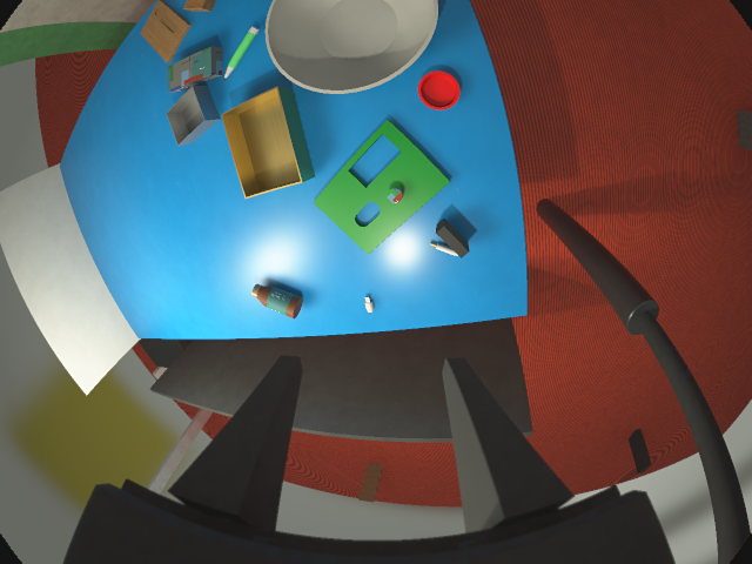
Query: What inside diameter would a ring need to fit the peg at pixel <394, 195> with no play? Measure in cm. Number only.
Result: 2.3
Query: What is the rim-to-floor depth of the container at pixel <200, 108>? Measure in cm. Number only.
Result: 4.0
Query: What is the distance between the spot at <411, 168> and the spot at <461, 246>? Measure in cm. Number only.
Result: 13.5
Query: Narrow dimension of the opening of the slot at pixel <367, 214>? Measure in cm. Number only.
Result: 2.5
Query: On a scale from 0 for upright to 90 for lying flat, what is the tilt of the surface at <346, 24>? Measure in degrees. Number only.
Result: 90
